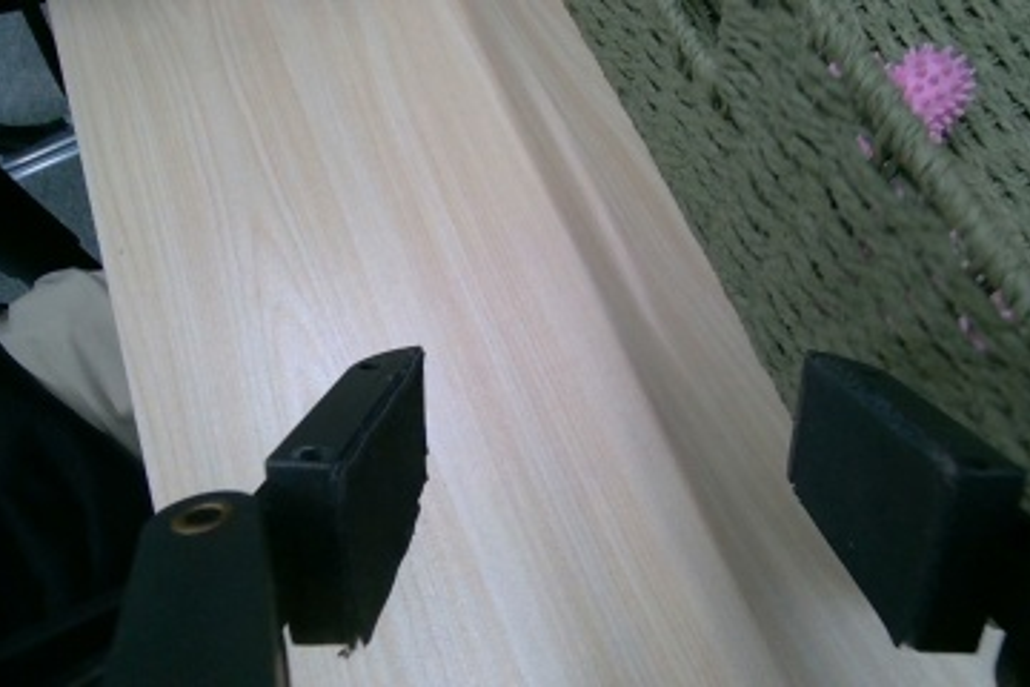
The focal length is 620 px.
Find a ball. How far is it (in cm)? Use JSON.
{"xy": [937, 81], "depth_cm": 21.0}
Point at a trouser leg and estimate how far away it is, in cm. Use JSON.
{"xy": [64, 344], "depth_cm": 34.5}
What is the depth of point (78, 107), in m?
0.30
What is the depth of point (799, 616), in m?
0.19
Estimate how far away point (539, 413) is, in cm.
22.5
